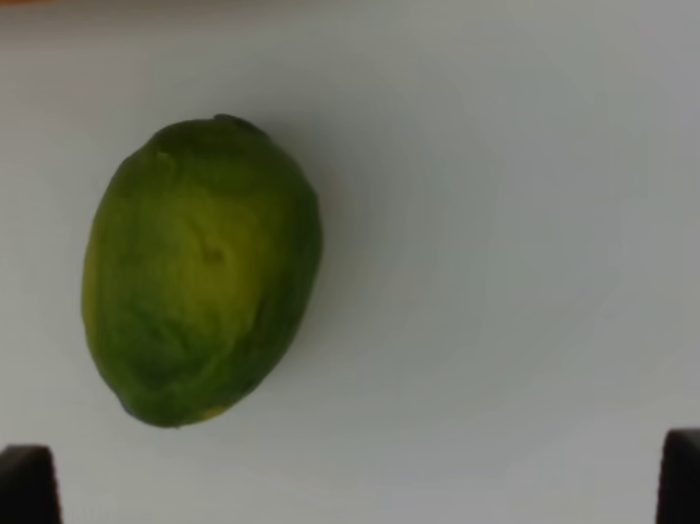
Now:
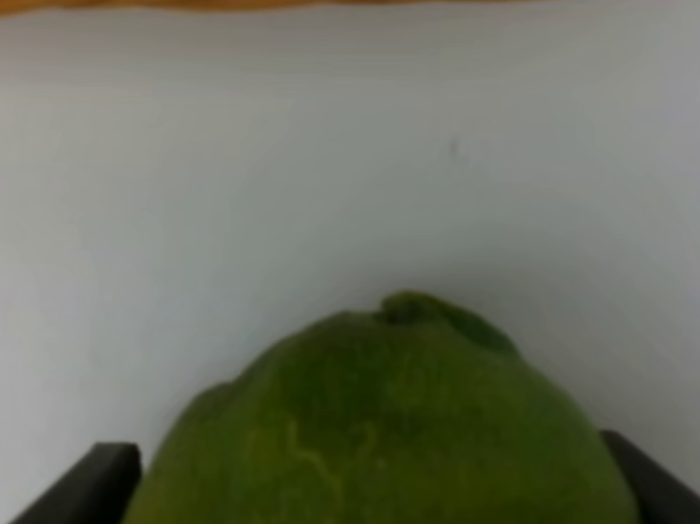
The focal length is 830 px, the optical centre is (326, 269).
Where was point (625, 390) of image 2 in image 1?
[359, 182]
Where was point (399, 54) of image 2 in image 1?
[225, 18]
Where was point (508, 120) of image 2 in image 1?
[286, 48]
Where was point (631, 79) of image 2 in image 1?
[346, 20]
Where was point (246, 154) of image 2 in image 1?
[150, 79]
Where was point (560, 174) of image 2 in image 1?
[315, 74]
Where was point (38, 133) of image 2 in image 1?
[36, 79]
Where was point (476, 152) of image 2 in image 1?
[271, 66]
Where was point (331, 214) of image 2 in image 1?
[198, 107]
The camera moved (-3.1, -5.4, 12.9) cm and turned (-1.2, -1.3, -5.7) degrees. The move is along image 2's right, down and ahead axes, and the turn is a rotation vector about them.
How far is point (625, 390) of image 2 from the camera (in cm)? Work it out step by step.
Match in image 1: (359, 182)
Lens distortion: small
With the camera's turn undone = (359, 182) rotated by (1.2, 1.3, 5.7) degrees = (387, 169)
Parallax in x = 387 - 625 = -238 px
Pixels from centre = 387 - 326 = 61 px
Depth = (focal length × move right - pixels from centre × move ahead) / parallax = (830 × (-3.1) - 61 × 12.9) / (-238) = (-2573 - 786.9) / (-238) = -3359.9 / (-238) = 14.1 cm
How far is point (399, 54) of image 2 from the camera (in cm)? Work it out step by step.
Match in image 1: (225, 18)
Lens distortion: small
With the camera's turn undone = (225, 18) rotated by (1.2, 1.3, 5.7) degrees = (270, -8)
Parallax in x = 270 - 399 = -129 px
Pixels from centre = 270 - 326 = -56 px
Depth = (focal length × move right - pixels from centre × move ahead) / parallax = (830 × (-3.1) - (-56) × 12.9) / (-129) = (-2573 - (-722.4)) / (-129) = -1850.6 / (-129) = 14.3 cm
